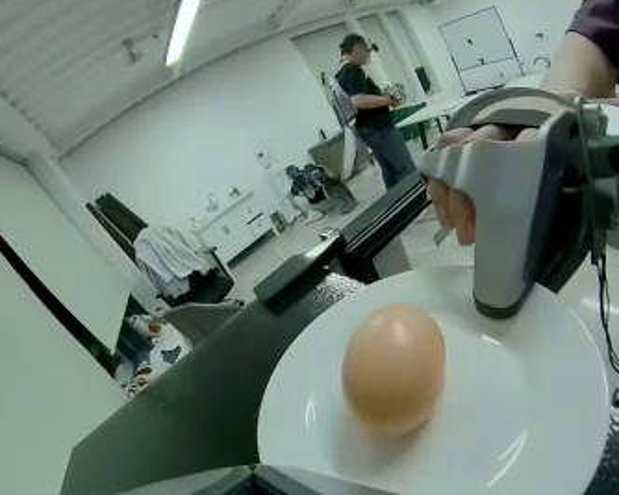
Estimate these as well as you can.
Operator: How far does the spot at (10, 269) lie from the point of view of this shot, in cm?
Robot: Maybe 89.7 centimetres.
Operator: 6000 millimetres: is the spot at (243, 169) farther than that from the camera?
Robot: No.
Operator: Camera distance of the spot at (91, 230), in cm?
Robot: The spot at (91, 230) sits about 264.1 centimetres away.
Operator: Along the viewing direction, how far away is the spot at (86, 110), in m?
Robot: Close to 3.088 metres.
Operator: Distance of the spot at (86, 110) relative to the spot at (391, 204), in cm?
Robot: About 451.0 centimetres, straight-line.
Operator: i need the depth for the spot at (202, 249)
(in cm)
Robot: It's about 274.8 centimetres away.
